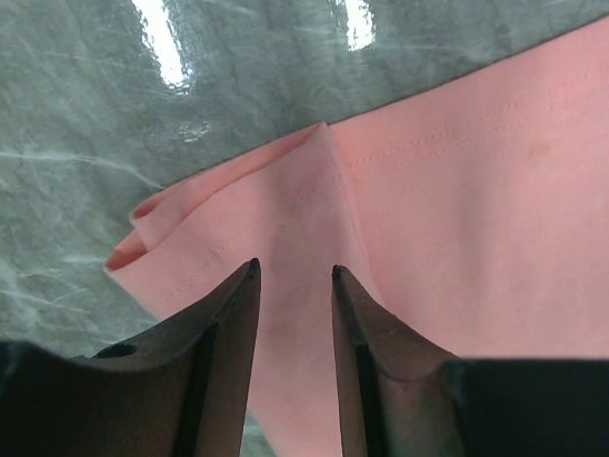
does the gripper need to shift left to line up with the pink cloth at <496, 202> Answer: Nope.
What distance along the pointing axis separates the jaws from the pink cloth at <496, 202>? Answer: Approx. 4.1 centimetres.
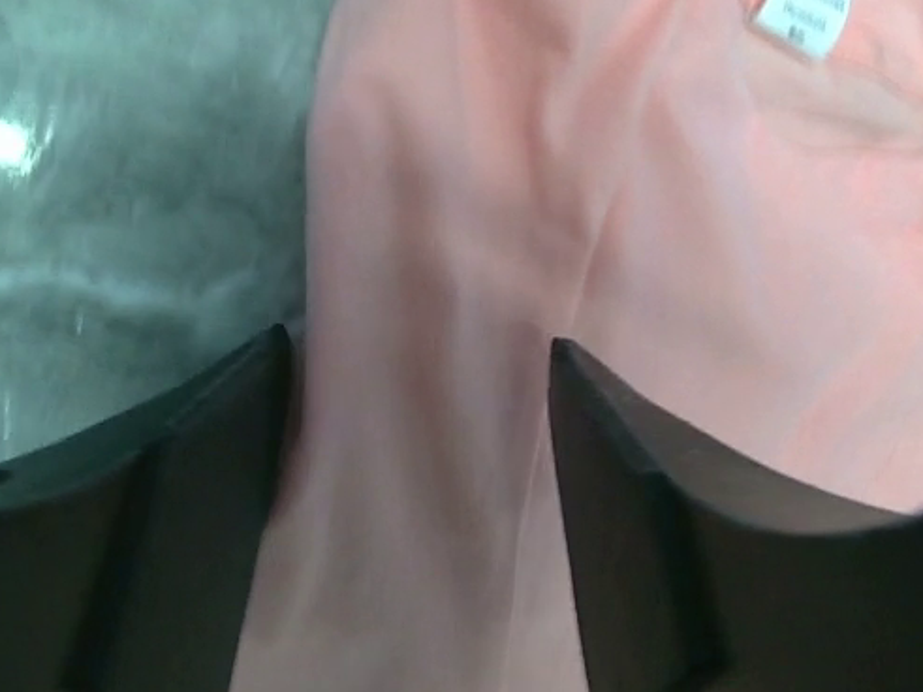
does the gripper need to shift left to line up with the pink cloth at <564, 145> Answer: Nope.
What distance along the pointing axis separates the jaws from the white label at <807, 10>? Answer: Approx. 9.2 centimetres.
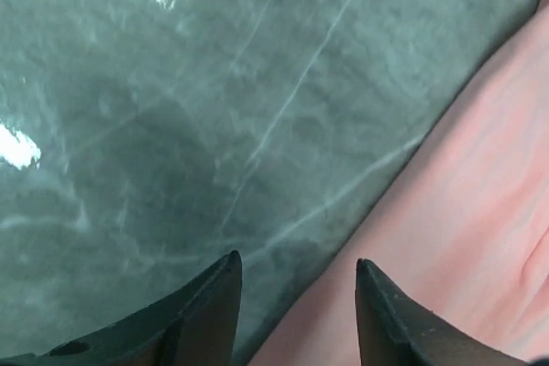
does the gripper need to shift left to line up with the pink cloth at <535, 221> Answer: Nope.
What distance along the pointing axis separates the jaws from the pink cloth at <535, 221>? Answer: Approx. 6.3 centimetres.
